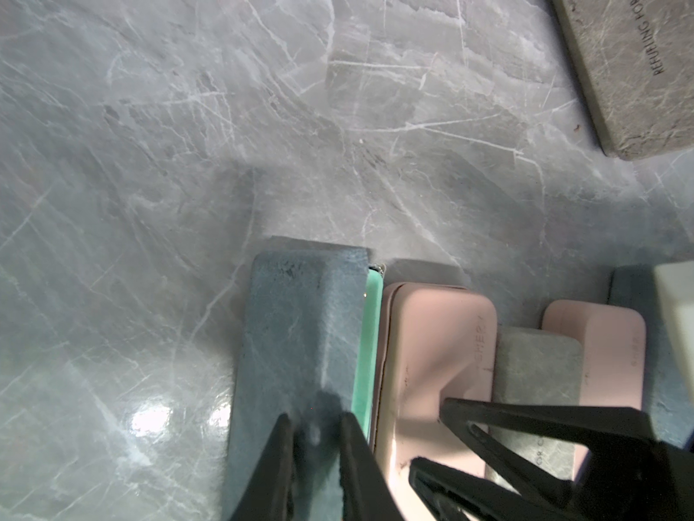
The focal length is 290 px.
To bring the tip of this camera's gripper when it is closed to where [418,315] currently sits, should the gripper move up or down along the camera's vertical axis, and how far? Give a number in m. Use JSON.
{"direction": "up", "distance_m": 0.023}

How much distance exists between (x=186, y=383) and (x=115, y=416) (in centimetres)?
3.6

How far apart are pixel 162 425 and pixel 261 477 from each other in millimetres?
116

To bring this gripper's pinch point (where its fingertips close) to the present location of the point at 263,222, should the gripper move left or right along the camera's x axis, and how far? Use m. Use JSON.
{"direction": "left", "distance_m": 0.040}

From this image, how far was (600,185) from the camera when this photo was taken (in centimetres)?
25.9

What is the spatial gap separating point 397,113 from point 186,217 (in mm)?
144

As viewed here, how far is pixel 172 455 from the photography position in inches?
5.80

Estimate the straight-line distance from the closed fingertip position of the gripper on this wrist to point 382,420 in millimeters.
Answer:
82

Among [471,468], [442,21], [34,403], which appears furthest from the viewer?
[442,21]

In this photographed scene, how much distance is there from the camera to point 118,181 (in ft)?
0.456

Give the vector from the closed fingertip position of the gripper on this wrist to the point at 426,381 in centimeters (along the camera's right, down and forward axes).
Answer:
(5.2, 1.2, 7.1)

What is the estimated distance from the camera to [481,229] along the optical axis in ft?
0.713

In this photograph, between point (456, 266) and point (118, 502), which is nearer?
point (118, 502)

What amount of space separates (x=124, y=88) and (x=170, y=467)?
187 millimetres

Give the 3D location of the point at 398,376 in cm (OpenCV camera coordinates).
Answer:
(2.7, 5.9, 16.0)

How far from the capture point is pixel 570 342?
0.200 meters

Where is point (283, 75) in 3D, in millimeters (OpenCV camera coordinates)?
(-38, -102, 169)

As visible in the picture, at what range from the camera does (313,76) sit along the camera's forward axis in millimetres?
175

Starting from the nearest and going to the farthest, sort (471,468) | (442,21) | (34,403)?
(34,403) < (471,468) < (442,21)

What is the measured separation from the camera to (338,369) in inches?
3.60

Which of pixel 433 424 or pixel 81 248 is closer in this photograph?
pixel 81 248

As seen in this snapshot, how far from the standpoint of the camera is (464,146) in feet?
0.697

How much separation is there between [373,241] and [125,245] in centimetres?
13.8

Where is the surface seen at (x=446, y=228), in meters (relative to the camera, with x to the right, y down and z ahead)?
(0.067, -0.020, 0.207)

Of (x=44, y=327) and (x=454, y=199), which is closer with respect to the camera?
(x=44, y=327)

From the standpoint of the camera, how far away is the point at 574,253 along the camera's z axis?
0.249 metres
